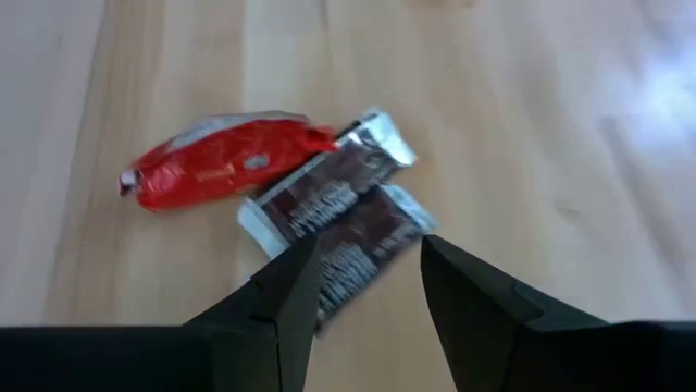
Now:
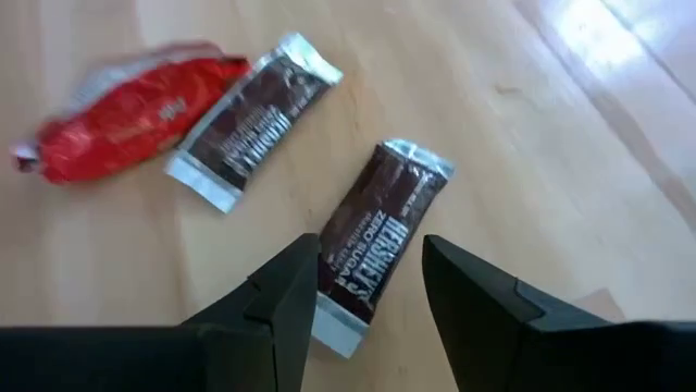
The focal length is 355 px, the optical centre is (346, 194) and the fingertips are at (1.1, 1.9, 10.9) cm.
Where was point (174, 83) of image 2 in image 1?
[263, 139]
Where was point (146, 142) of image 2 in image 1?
[226, 184]
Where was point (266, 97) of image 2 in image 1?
[341, 172]
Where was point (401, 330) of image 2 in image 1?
out of view
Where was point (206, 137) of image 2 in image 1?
[279, 198]
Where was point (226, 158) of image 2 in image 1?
[292, 222]
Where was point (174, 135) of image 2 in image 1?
[251, 184]
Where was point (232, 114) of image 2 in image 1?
[306, 183]
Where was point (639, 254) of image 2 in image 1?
out of view
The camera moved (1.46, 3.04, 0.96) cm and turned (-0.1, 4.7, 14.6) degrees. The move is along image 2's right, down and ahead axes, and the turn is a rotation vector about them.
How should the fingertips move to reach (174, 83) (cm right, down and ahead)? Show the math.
In image 1: (263, 139)
Lens distortion: small
Without the rotation = (263, 139) rotated by (0.1, -4.7, -14.6) degrees = (220, 164)
Parallax in y = 164 - 83 = 81 px
Pixels from centre = 164 - 194 = -30 px
Depth = (focal length × move down - pixels from centre × move ahead) / parallax = (355 × 3.04 - (-30) × 0.96) / 81 = (1079.2 - (-28.8)) / 81 = 1108 / 81 = 13.7 cm
Right of the camera = (x - centre x) × depth / focal length = (174 - 346) × 13.7 / 355 = -6.6 cm
Down from the camera = (y - centre y) × depth / focal length = (83 - 194) × 13.7 / 355 = -4.3 cm
Offset = (right, down, depth) - fingertips = (-6.6, -4.3, 13.7) - (1.1, 1.9, 10.9) = (-7.7, -6.2, 2.8) cm
Between the fingers? no
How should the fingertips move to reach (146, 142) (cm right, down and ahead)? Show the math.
In image 1: (226, 184)
Lens distortion: small
Without the rotation = (226, 184) rotated by (0.1, -4.7, -14.6) degrees = (194, 218)
Parallax in y = 218 - 142 = 76 px
Pixels from centre = 218 - 194 = 24 px
Depth = (focal length × move down - pixels from centre × move ahead) / parallax = (355 × 3.04 - 24 × 0.96) / 76 = (1079.2 - 23.04) / 76 = 1056.16 / 76 = 13.9 cm
Right of the camera = (x - centre x) × depth / focal length = (146 - 346) × 13.9 / 355 = -7.8 cm
Down from the camera = (y - centre y) × depth / focal length = (142 - 194) × 13.9 / 355 = -2.0 cm
Offset = (right, down, depth) - fingertips = (-7.8, -2.0, 13.9) - (1.1, 1.9, 10.9) = (-8.9, -3.9, 3.0) cm
Between the fingers? no
